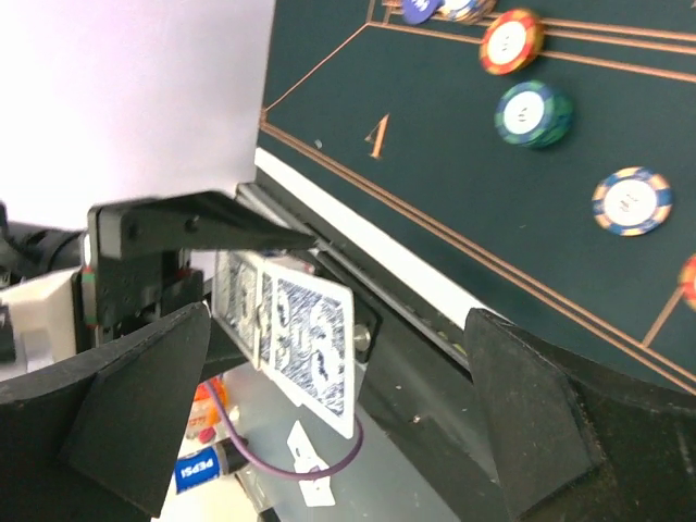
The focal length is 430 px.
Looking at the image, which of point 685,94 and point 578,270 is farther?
point 578,270

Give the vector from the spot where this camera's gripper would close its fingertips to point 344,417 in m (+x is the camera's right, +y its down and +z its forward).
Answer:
(0.002, 0.048, 0.032)

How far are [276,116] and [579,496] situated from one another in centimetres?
59.5

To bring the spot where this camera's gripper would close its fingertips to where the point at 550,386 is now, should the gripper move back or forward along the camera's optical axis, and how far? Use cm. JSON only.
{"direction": "back", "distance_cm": 6.2}

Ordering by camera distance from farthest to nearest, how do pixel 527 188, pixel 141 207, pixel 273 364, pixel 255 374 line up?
pixel 255 374 > pixel 527 188 > pixel 273 364 > pixel 141 207

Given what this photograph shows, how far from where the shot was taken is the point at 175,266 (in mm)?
260

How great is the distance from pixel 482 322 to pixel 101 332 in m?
0.187

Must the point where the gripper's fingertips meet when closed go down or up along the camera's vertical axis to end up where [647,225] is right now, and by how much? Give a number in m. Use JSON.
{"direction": "up", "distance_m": 0.039}

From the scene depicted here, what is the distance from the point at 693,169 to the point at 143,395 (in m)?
0.288

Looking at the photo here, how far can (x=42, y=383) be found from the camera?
76 mm

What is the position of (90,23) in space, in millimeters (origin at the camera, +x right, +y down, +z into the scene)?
(-304, -282, 506)

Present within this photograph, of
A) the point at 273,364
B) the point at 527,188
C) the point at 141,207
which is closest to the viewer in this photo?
the point at 141,207

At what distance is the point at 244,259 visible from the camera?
251 mm

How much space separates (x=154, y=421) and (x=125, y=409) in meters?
0.016

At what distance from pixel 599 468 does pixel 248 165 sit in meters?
0.703

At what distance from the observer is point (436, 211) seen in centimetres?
38.8

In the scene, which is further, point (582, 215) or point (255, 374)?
point (255, 374)

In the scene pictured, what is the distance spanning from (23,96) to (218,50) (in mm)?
247

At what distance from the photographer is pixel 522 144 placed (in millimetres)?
289

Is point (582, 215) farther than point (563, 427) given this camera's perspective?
Yes

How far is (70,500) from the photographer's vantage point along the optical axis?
0.074m

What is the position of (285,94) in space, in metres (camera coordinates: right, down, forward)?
(-0.081, -0.223, 0.576)

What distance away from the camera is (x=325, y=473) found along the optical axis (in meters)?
0.402

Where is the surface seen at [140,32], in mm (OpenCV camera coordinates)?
(-260, -289, 538)

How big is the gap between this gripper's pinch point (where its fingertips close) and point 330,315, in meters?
0.036

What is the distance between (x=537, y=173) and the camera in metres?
0.308

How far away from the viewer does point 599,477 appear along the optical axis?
71 mm
